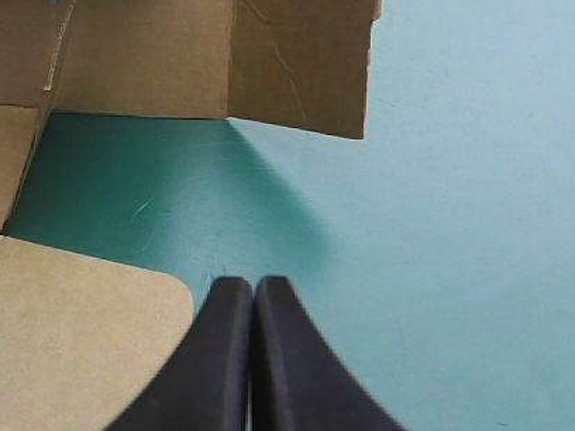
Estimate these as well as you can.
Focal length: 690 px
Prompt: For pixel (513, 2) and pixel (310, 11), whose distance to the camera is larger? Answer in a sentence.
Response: That would be pixel (513, 2).

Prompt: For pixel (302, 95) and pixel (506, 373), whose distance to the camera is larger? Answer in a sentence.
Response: That would be pixel (302, 95).

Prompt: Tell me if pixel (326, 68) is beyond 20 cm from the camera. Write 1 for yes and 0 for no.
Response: 1

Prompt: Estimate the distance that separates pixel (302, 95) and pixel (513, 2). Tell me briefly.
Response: roughly 26.5 cm

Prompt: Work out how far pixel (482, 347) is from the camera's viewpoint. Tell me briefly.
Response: Looks like 32.0 cm.

